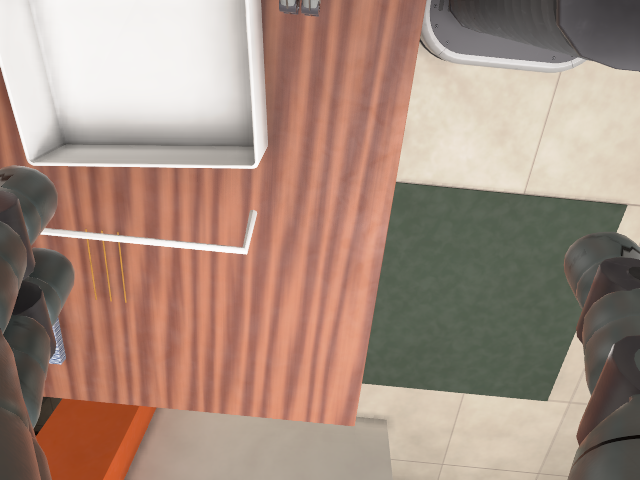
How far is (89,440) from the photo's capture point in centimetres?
169.6

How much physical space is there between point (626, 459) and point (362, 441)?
2.108 metres

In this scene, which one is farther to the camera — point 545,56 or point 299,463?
point 299,463

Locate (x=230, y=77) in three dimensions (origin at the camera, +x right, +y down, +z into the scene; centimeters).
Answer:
(-14.4, -26.1, 77.2)

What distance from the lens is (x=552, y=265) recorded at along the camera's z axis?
1.732m

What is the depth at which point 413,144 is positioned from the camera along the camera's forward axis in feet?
5.126

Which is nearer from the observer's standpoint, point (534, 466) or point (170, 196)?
point (170, 196)

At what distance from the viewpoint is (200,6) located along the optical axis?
0.727m

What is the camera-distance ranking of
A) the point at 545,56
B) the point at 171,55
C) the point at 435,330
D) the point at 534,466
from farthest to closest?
the point at 534,466 → the point at 435,330 → the point at 545,56 → the point at 171,55

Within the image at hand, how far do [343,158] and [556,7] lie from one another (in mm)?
382

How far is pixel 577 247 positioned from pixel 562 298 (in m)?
1.879

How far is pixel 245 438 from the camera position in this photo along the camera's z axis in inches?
77.37

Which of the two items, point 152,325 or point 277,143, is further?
point 152,325

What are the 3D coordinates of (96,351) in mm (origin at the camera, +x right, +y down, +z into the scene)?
(-488, 244, 1050)

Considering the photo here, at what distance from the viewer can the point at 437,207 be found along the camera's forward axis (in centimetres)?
165.0

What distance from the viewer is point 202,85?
2.557 ft

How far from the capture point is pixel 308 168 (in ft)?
2.761

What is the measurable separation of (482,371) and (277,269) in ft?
4.461

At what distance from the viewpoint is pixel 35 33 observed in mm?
747

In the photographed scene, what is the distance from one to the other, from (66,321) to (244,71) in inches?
25.80

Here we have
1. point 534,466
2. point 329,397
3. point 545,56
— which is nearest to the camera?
point 329,397

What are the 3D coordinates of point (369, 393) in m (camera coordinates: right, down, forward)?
(0.212, 0.657, 2.056)

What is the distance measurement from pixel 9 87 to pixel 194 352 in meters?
0.605
